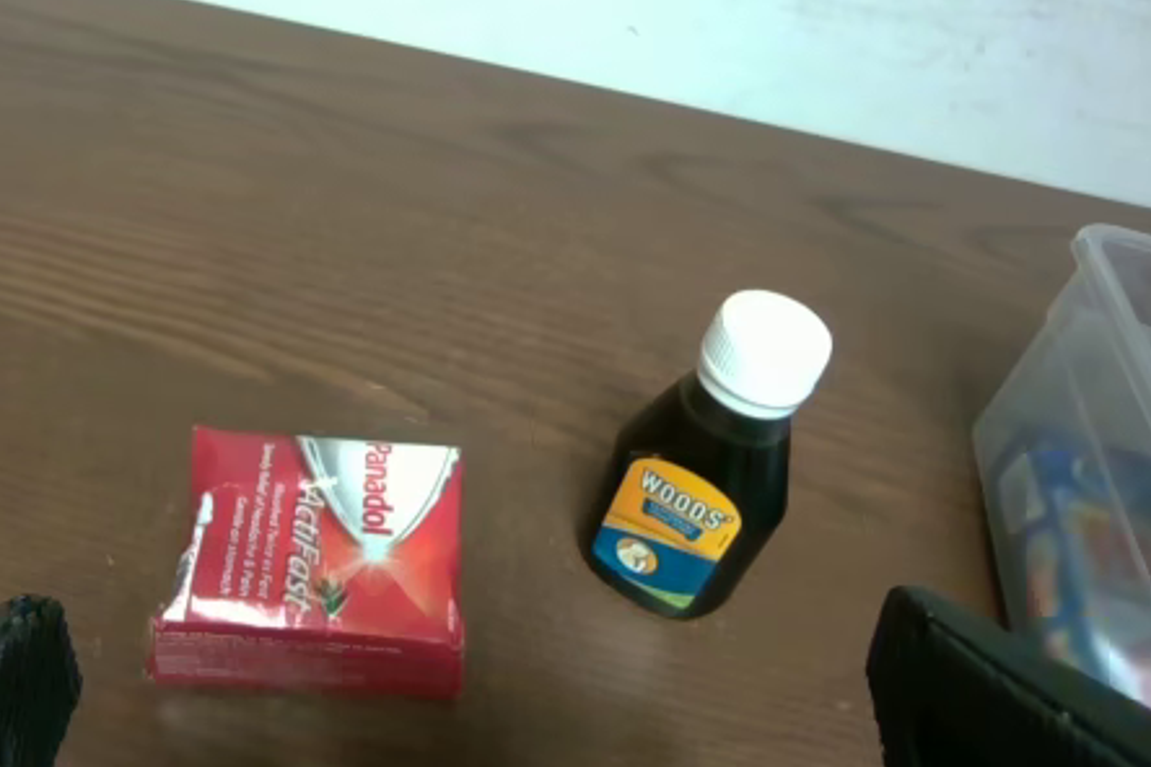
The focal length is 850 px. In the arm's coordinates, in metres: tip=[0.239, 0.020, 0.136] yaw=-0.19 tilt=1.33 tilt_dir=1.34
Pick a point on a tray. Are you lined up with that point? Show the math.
Tray: at (1087, 480)
Where the gripper would land if it went straight down: below the picture
Error right in the picture ≈ 0.230 m
Error up in the picture ≈ 0.132 m
Picture right, in the arm's axes = (cos(yaw), sin(yaw)) = (cos(-0.19), sin(-0.19)) = (0.982, -0.189)
Picture up, in the arm's axes = (-sin(yaw), cos(yaw)) = (0.189, 0.982)
Move = error right × picture right + error up × picture up = 0.230 × (0.982, -0.189) + 0.132 × (0.189, 0.982) = (0.251, 0.086) m
Target = tip + move = (0.239, 0.020) + (0.251, 0.086) = (0.490, 0.106) m
Distance to move = √(0.251² + 0.086²) = 0.265 m
Lined up (within 0.02 m)? 0.265 ≥ 0.02, so no
